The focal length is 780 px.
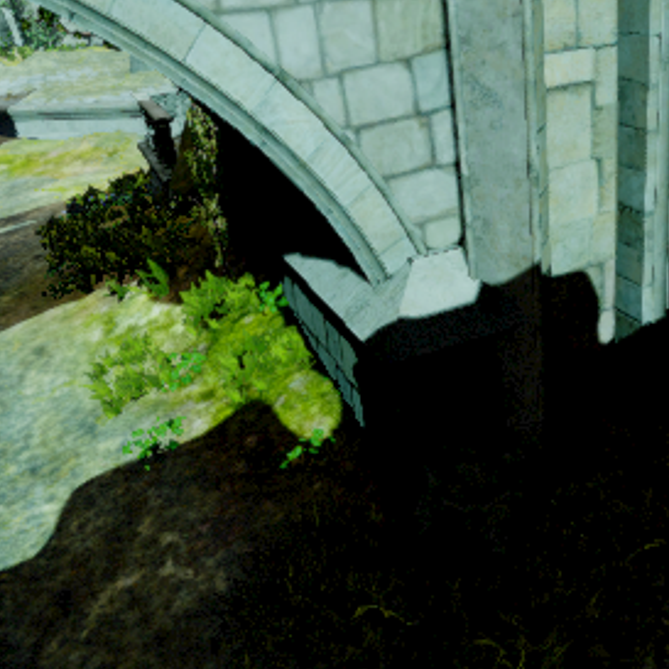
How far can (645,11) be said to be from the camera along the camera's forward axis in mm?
5490

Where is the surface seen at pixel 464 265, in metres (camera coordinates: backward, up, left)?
(-6.20, 0.56, -1.08)

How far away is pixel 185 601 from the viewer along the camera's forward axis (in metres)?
6.43

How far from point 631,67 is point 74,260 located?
30.3 feet

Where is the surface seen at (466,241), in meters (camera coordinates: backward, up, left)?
(-6.01, 0.73, -1.07)

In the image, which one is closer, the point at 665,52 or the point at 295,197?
the point at 665,52

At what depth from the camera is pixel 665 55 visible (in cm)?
556

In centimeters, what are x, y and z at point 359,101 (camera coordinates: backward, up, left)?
(-571, 169, -22)

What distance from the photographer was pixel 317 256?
7.54 meters

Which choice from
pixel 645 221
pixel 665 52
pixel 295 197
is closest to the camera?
pixel 665 52

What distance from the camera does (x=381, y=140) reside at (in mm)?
5865

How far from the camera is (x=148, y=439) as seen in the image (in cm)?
825

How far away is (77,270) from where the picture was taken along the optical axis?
1176 cm

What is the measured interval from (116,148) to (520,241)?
1717 cm

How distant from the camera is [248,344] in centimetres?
869

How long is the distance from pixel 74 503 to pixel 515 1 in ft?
19.4

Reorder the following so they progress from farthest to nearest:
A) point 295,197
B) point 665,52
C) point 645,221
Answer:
point 295,197
point 645,221
point 665,52

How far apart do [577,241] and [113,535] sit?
15.8 feet

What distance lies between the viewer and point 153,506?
7.48m

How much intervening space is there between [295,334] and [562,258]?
125 inches

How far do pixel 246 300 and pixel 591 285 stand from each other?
13.7 ft

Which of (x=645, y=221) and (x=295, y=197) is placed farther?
(x=295, y=197)

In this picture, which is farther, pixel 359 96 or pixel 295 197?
pixel 295 197
